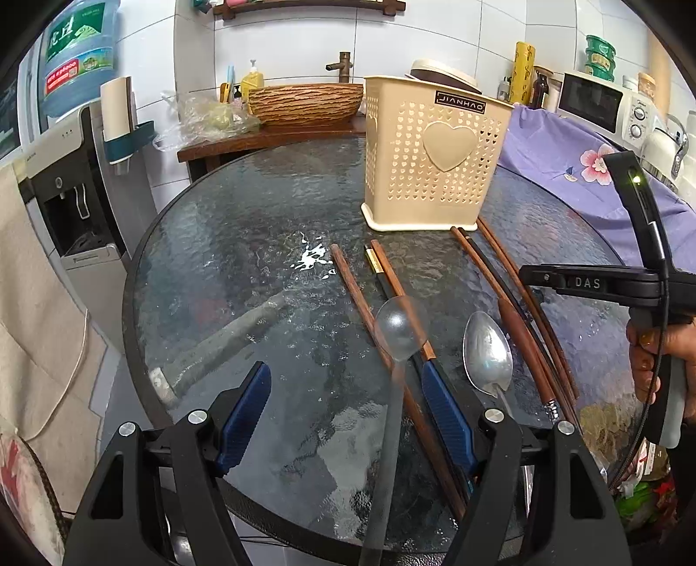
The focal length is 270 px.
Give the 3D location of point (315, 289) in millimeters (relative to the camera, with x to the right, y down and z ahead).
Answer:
(-25, -3, 207)

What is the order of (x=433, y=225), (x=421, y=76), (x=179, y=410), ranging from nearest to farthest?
(x=179, y=410) < (x=433, y=225) < (x=421, y=76)

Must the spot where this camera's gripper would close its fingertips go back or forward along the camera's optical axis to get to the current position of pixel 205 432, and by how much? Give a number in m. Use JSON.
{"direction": "back", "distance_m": 0.066}

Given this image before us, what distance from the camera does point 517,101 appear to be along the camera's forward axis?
794 millimetres

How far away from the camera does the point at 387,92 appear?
168 millimetres

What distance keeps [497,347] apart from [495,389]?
28 millimetres

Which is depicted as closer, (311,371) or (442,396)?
(442,396)

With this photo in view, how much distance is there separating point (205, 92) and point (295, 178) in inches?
32.05

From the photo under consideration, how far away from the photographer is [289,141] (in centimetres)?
65.7

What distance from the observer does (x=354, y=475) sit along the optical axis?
0.113 meters

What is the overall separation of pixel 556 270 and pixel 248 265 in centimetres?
26.0

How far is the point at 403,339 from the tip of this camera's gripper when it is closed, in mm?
45

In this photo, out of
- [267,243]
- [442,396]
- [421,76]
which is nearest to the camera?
[442,396]

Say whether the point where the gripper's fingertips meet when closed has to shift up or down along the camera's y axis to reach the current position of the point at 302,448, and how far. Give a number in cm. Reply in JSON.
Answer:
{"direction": "down", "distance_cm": 4.7}

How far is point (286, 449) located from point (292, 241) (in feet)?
0.617

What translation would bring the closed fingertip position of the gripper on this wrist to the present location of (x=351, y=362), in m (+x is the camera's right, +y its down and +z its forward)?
(0.002, 0.008, 0.032)

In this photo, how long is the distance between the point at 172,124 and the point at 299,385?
86.6 centimetres

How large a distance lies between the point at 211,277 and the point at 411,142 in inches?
8.34

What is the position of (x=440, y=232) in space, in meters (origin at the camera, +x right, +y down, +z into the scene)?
(0.101, -0.067, 0.276)

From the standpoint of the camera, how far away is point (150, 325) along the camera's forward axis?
172 mm

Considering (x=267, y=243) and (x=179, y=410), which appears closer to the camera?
(x=179, y=410)

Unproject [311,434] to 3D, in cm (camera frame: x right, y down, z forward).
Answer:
(-2.0, 7.6, 12.9)

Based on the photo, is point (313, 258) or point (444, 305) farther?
point (313, 258)

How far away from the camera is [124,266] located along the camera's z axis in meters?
0.581

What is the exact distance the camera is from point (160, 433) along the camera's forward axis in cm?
6.3

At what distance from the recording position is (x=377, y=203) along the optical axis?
9.91 inches

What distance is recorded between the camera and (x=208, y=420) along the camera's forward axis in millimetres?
68
